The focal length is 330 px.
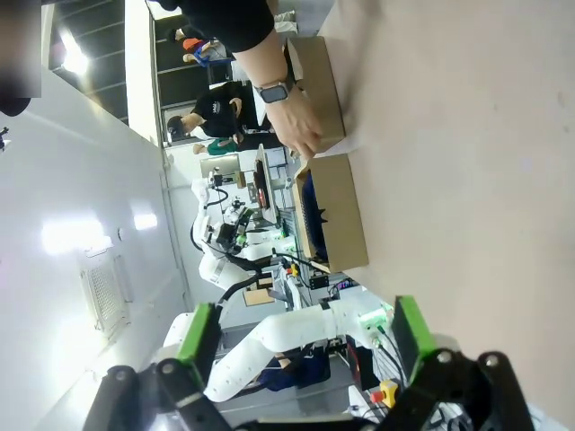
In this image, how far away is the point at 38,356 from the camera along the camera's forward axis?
1.56 metres

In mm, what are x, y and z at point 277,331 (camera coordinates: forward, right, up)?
(864, -30, -306)

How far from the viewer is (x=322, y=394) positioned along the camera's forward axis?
3.71m

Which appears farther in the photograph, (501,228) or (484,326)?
(484,326)

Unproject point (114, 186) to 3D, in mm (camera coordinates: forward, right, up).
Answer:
(3654, -2183, 448)

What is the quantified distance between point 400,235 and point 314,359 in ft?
8.67

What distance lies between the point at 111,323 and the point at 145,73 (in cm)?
456.0

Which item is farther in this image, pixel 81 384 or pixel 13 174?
pixel 81 384

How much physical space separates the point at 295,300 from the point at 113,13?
5992 mm

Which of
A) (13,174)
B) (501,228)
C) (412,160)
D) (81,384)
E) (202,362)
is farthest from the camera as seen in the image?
(81,384)

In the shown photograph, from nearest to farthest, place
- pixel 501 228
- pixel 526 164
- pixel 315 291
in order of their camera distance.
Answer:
pixel 526 164
pixel 501 228
pixel 315 291

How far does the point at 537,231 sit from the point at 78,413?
2764 millimetres

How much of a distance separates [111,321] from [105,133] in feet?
7.58

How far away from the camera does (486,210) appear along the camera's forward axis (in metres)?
0.29

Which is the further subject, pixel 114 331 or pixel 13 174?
pixel 114 331

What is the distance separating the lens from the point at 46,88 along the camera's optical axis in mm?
2126

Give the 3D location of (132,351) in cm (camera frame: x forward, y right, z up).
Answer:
(309.5, -172.0, -143.6)

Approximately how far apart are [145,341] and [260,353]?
3.33m

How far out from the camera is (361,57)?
48.6cm

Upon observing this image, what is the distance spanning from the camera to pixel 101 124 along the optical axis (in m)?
3.43

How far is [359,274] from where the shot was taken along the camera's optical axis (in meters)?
0.73

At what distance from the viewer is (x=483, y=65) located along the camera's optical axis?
242mm

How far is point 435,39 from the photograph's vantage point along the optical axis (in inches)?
11.70
